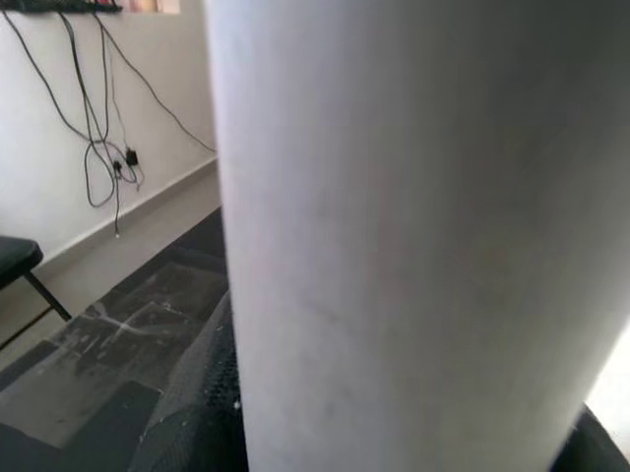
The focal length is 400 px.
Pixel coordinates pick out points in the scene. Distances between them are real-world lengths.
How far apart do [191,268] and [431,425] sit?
1.007 feet

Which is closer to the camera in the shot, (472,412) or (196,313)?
(472,412)

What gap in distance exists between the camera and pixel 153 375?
0.831 feet

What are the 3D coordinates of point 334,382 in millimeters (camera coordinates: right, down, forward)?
(3, 23, 60)

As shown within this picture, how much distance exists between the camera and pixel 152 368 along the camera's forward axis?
0.258 metres

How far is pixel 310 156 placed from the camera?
0.161 ft

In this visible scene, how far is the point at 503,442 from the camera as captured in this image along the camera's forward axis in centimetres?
6.4

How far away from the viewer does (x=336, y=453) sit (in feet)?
0.217

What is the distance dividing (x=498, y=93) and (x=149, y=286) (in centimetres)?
32.3

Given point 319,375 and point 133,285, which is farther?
point 133,285

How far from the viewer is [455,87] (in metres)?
0.043

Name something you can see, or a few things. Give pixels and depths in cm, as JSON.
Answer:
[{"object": "leg", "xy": [393, 225], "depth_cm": 4.9}]

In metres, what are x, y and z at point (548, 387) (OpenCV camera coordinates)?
(0.036, 0.024, 0.061)

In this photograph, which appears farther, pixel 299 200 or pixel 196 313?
pixel 196 313

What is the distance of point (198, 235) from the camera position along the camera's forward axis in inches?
15.14

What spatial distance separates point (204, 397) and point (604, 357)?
6.7 centimetres

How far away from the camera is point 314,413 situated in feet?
0.210

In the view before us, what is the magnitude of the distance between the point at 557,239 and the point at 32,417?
27.8 cm
